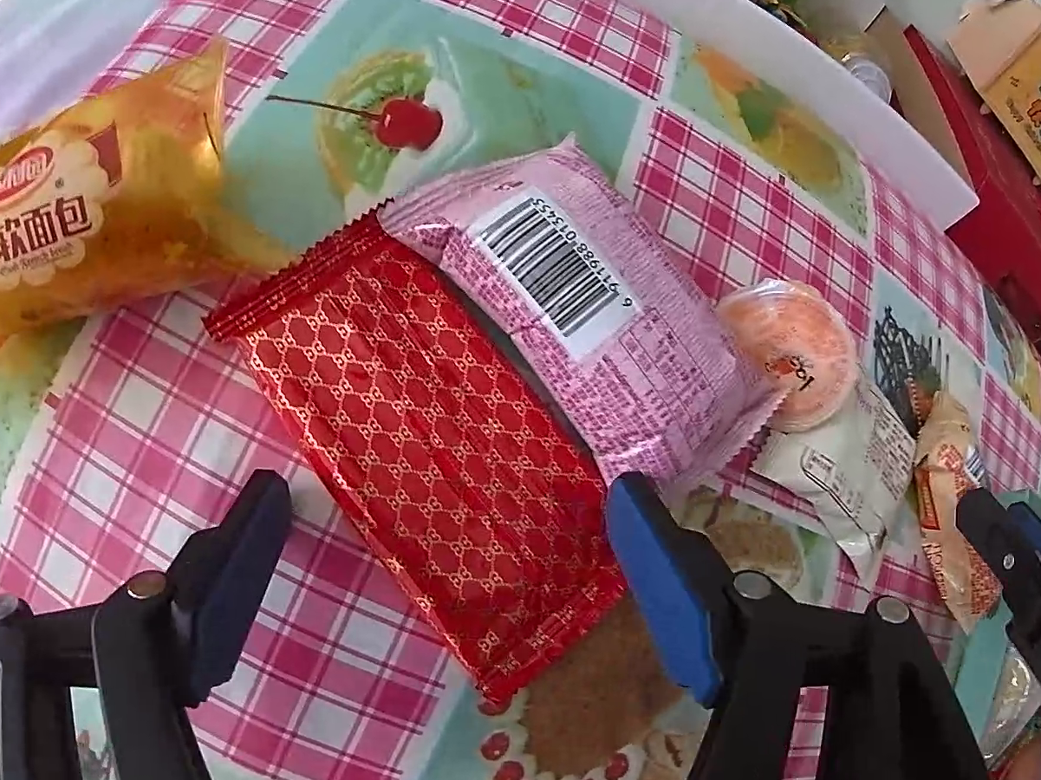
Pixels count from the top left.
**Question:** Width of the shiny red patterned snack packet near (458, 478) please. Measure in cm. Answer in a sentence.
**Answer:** To fit around the shiny red patterned snack packet near (458, 478), the fingers should spread 5.3 cm.

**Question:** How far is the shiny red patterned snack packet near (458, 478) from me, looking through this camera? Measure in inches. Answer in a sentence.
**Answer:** Relative to the camera, the shiny red patterned snack packet near (458, 478) sits at a depth of 4.8 in.

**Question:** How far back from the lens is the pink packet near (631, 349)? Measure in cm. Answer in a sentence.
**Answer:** The pink packet near (631, 349) has a depth from the camera of 11.5 cm.

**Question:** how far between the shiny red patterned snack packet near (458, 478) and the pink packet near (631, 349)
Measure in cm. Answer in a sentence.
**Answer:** The pink packet near (631, 349) lies at a distance from the shiny red patterned snack packet near (458, 478) of about 4.9 cm.

